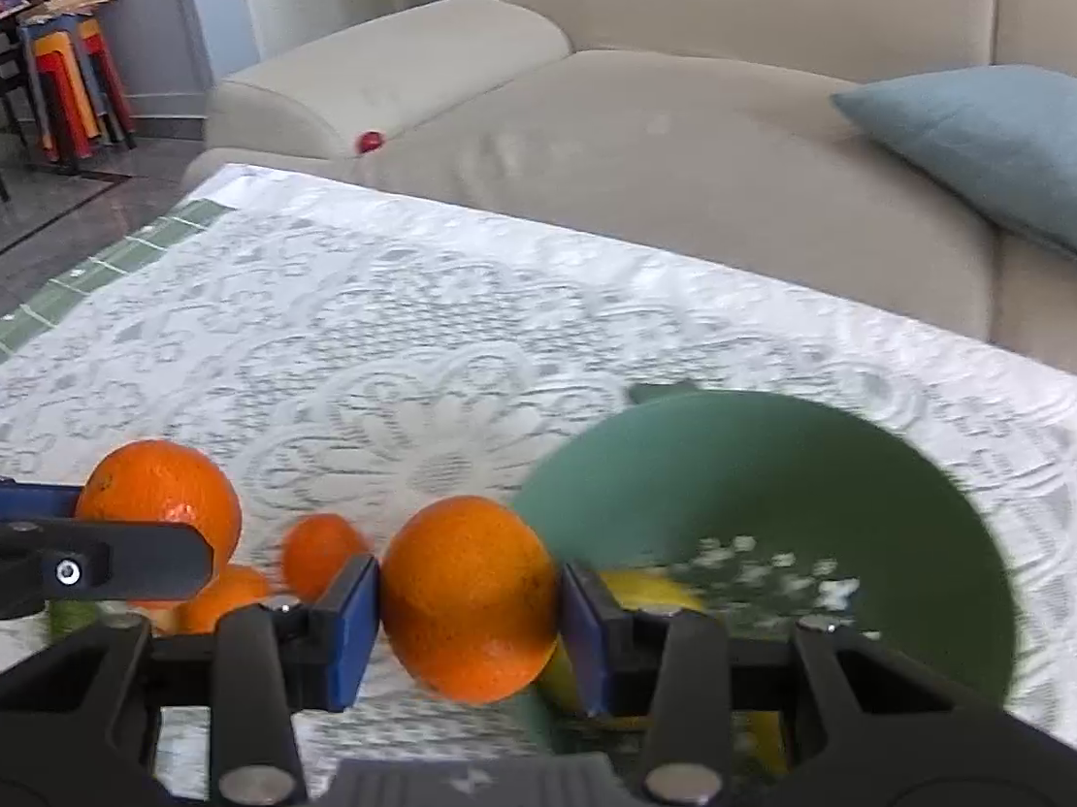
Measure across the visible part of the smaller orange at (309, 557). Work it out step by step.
Actual size ≈ 4.3 cm
Edge pixels: (283, 582), (349, 521)
Apparent size = √((349 − 283)² + (582 − 521)²) = 90 px
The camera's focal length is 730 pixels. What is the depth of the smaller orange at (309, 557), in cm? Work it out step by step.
Depth = focal length × actual size ÷ apparent size = 730 × 4.3 ÷ 90 = 34.9 cm
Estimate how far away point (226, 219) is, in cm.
73.0
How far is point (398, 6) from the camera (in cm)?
284.9
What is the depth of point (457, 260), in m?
0.590
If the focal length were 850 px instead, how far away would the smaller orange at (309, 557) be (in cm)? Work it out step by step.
Depth = focal length × actual size ÷ apparent size = 850 × 4.3 ÷ 90 = 40.6 cm
